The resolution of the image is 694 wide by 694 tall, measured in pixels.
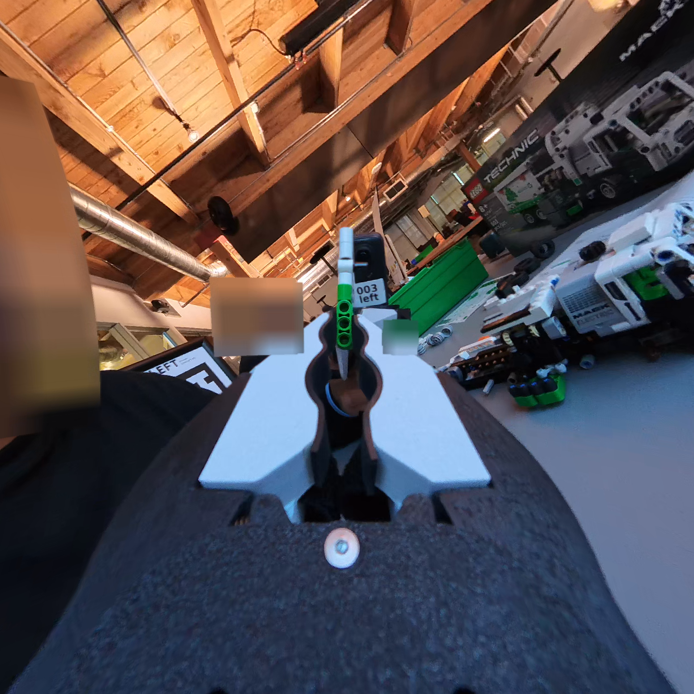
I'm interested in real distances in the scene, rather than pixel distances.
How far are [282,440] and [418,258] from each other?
5.241m

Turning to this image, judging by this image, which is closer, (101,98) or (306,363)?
(306,363)

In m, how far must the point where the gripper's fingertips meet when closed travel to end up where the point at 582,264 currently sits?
0.169

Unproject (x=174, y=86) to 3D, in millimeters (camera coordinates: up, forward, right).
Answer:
(2343, 2616, -1554)

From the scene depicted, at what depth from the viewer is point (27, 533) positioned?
0.705 ft

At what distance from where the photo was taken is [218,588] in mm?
45

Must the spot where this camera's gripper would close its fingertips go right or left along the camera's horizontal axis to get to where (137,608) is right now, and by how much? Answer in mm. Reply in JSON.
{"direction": "left", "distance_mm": 30}

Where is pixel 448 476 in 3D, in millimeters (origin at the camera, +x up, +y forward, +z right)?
(-29, 65, 22)

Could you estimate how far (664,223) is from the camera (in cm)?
16.1

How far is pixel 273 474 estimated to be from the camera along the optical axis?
6.5 centimetres

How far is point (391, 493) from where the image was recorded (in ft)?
0.235

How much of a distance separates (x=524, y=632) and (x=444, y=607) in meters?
0.011

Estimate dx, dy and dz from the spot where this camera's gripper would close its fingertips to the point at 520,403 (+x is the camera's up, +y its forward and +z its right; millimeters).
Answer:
(-57, 62, 129)

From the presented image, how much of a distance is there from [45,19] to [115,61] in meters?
0.442

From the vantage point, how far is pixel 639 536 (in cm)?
11.4

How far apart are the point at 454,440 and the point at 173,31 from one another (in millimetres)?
3619

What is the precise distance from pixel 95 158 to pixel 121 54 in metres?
0.878

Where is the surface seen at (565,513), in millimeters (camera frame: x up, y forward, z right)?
(-33, 58, 43)

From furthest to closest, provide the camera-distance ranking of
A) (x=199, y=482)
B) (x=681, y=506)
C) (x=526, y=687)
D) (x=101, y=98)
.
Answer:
(x=101, y=98), (x=681, y=506), (x=199, y=482), (x=526, y=687)

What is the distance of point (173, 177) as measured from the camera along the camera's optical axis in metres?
3.397

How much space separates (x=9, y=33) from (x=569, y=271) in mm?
2999

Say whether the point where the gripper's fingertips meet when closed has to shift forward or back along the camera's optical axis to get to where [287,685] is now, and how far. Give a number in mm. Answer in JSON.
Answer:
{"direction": "back", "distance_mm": 115}

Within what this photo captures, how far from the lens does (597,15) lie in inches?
177.96

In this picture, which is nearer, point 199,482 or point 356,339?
point 199,482

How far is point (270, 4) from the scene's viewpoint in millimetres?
2614

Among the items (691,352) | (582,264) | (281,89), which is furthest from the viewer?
(281,89)

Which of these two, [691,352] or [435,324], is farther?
[435,324]
